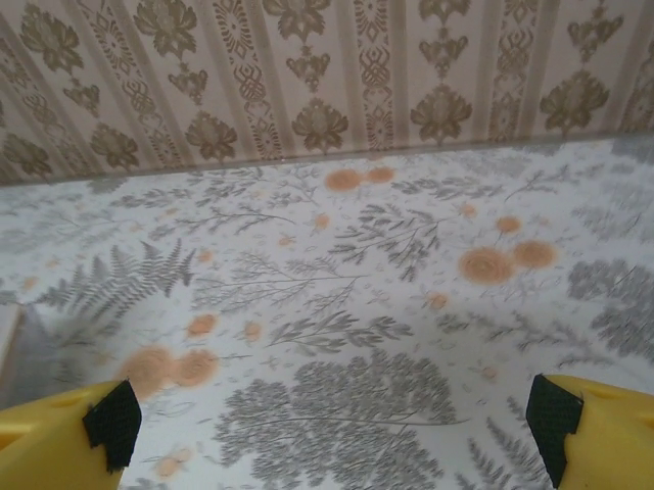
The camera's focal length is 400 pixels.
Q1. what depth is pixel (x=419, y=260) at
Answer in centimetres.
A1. About 34 cm

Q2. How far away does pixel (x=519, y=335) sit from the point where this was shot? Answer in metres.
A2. About 0.28 m

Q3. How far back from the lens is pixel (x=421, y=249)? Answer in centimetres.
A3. About 35 cm

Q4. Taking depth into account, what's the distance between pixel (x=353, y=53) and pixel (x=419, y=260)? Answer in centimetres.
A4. About 23 cm

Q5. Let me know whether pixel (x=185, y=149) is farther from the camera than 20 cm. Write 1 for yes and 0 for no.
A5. 1

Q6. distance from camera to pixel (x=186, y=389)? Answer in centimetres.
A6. About 29 cm

